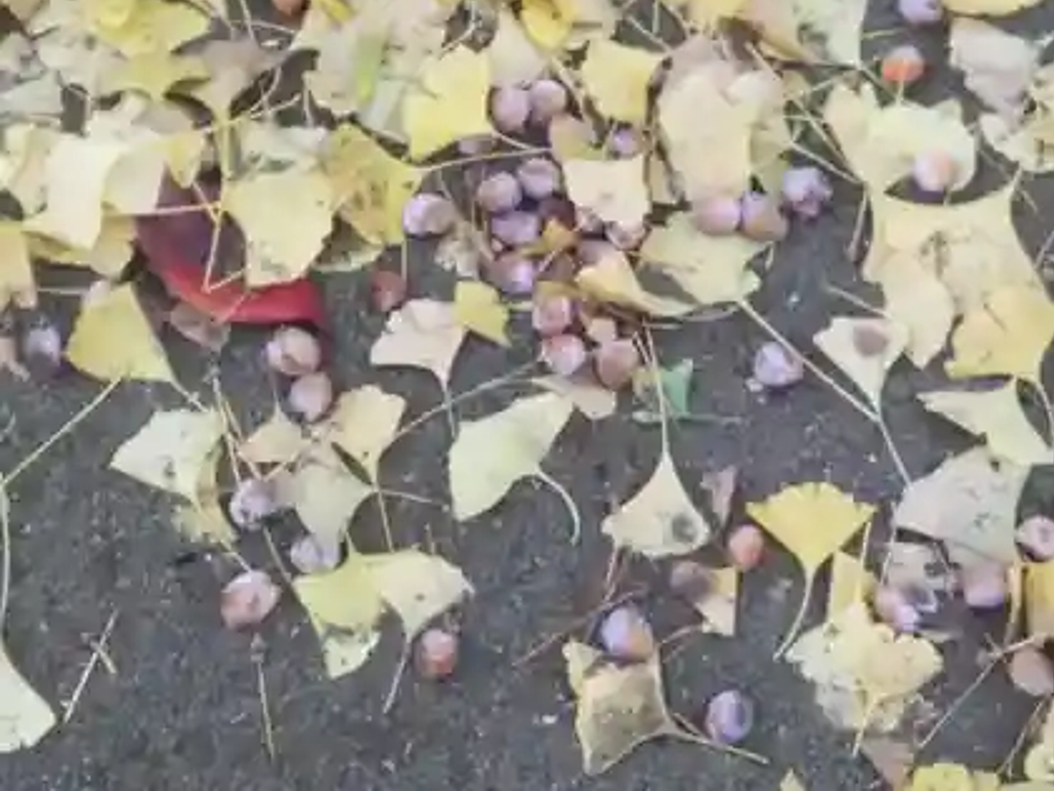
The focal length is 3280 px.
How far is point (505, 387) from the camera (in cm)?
136.3
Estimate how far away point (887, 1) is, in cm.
146.3
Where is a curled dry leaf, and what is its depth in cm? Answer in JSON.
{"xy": [616, 706], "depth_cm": 129.6}
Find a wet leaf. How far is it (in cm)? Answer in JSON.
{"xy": [995, 423], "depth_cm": 134.8}
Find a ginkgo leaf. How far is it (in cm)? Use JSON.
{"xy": [809, 528], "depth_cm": 132.8}
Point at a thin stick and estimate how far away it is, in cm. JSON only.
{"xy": [91, 666], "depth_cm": 131.1}
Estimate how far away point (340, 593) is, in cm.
131.2
